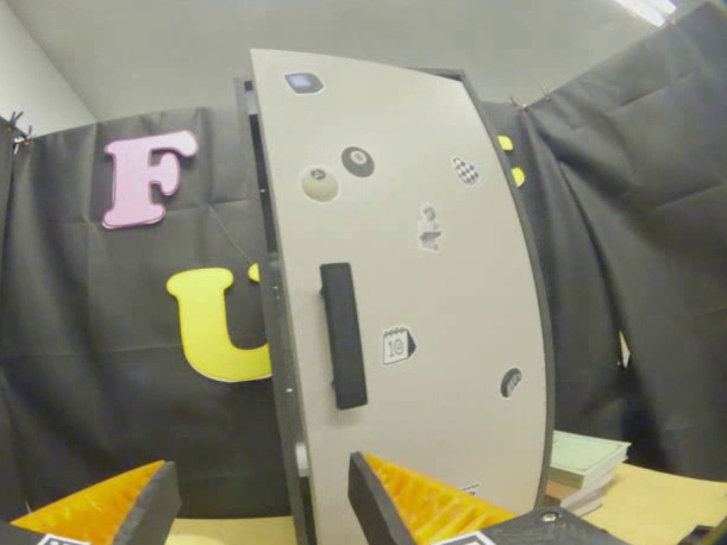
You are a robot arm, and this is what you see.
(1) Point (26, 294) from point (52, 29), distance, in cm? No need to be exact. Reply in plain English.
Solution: Between point (26, 294) and point (52, 29), the distance is 180 cm.
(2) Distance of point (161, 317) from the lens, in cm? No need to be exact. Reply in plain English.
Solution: Point (161, 317) is at a depth of 73 cm.
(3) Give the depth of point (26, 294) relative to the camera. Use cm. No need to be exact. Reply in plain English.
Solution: Along the camera's viewing axis, point (26, 294) is 62 cm out.
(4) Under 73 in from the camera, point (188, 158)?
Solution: Yep.
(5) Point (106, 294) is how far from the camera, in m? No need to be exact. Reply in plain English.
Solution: From the lens, point (106, 294) is about 0.70 m away.
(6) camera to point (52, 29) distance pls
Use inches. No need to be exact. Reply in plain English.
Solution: In this image, the depth of point (52, 29) is roughly 43 in.
